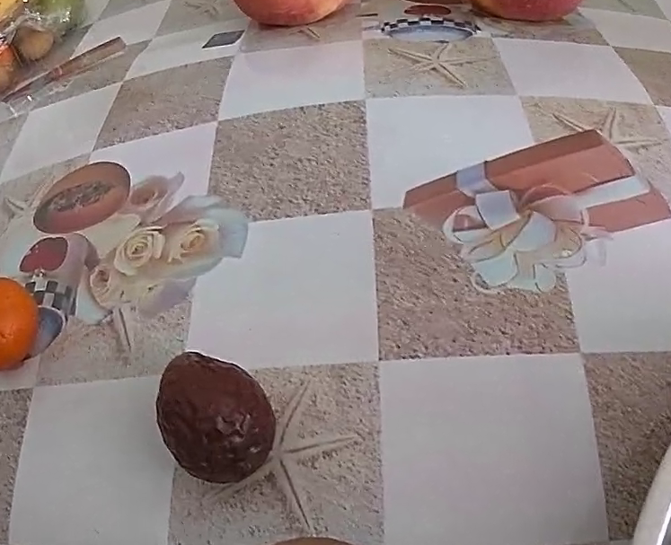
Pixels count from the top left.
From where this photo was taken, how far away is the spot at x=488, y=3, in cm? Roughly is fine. roughly 28 centimetres
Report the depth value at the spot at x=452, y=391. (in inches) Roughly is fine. roughly 6 inches
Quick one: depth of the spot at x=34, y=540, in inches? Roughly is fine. roughly 6 inches
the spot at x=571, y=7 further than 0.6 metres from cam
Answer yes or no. no
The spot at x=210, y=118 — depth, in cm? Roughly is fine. roughly 25 centimetres
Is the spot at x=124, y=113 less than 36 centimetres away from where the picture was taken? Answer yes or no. yes
